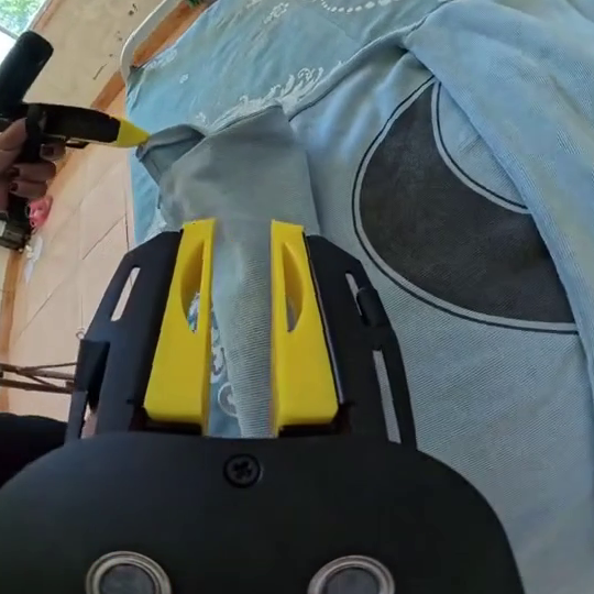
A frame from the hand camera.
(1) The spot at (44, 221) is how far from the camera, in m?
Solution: 2.657 metres
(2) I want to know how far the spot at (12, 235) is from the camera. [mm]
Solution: 2751 millimetres
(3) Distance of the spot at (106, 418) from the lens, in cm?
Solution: 5.7 centimetres
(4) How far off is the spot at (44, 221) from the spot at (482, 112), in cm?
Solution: 393.5 centimetres
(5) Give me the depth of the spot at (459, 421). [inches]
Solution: 8.2 inches
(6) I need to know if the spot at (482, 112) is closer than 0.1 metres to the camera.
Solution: No
